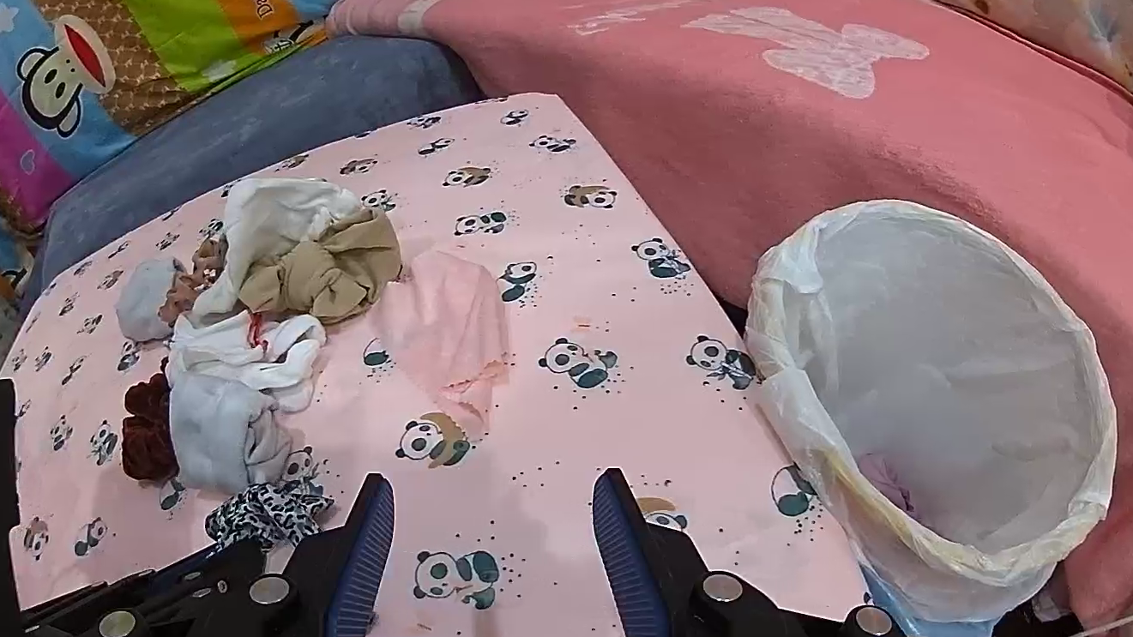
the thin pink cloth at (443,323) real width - 0.066 m
